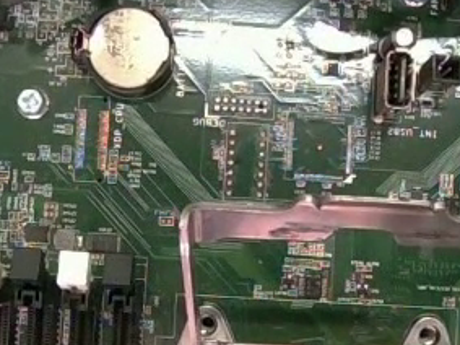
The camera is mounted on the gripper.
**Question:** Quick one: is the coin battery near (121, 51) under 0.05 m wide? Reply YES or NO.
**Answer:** YES

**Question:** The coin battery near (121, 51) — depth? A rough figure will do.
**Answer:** Close to 0.16 m.

